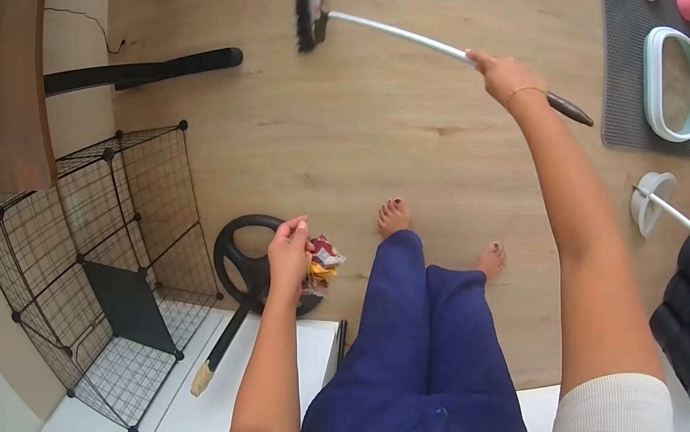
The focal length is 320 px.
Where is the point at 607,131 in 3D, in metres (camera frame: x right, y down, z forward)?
(0.830, -0.269, 0.732)

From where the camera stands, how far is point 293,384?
37.2cm

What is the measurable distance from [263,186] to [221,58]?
17.08 inches

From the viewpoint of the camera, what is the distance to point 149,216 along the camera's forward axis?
84.0 centimetres

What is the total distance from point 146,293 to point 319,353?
57.6 cm

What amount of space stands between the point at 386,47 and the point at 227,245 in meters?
0.852

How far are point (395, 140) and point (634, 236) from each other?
100.1 centimetres

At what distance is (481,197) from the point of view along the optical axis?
906 mm

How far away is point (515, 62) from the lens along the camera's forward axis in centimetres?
35.3

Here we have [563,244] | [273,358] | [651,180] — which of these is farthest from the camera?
[651,180]

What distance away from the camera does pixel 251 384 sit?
0.346 m

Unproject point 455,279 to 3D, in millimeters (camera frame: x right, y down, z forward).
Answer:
(338, 196, 927)

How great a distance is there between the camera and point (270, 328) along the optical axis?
40.4cm

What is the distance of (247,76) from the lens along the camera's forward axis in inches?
33.79

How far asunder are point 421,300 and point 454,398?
27.5 centimetres

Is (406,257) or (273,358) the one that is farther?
(406,257)

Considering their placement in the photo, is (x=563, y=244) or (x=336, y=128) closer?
(x=563, y=244)

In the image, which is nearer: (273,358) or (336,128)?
(273,358)

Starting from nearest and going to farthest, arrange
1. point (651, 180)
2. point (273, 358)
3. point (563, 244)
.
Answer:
point (563, 244)
point (273, 358)
point (651, 180)

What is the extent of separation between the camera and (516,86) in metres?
0.337

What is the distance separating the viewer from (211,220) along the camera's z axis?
107.9cm

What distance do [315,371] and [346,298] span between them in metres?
0.339

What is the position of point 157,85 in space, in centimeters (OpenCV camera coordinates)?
(-64.7, -44.3, 89.4)
